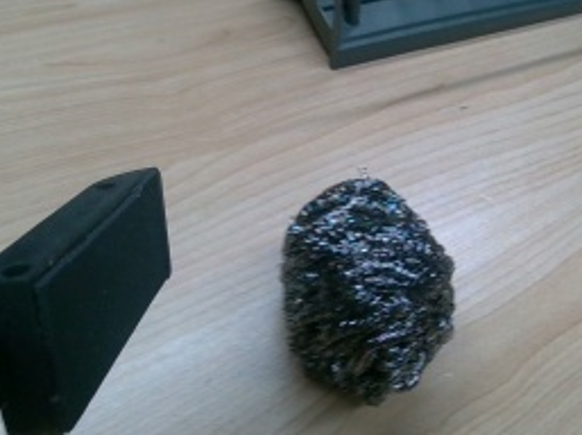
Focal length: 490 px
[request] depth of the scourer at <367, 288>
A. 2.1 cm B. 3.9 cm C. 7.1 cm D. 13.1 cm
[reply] D.
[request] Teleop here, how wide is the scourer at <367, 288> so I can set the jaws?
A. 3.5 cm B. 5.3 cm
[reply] B.
